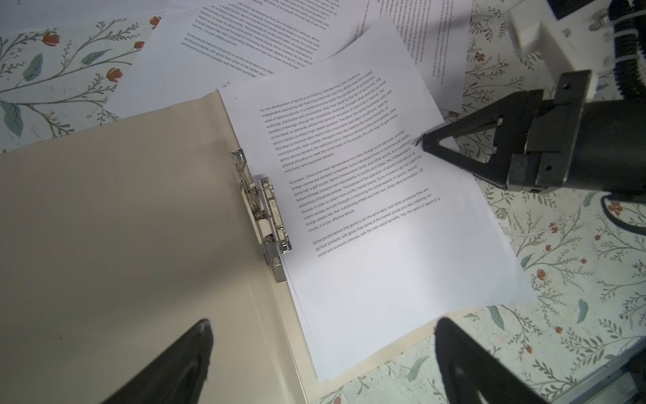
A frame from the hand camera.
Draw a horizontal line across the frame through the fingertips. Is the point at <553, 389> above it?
no
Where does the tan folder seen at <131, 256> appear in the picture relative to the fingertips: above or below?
above
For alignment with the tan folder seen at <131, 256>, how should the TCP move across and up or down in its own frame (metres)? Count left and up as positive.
(0.180, -0.051)
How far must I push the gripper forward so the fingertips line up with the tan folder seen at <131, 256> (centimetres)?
11.2
